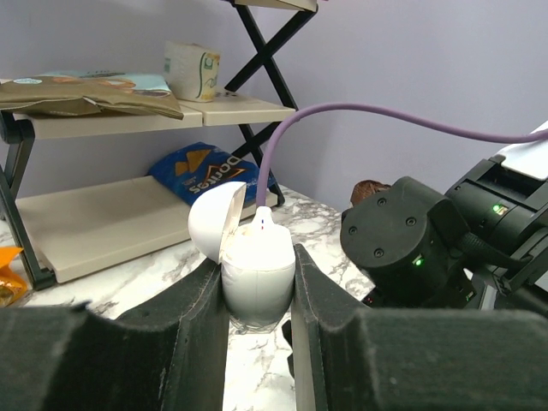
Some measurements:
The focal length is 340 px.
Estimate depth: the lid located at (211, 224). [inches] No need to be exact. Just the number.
4

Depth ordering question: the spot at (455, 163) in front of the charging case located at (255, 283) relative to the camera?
no

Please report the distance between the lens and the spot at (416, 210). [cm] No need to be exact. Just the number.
20

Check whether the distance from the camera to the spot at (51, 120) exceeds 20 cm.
yes

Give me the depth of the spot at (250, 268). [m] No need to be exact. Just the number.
0.10

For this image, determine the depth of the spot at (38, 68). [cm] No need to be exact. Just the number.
57

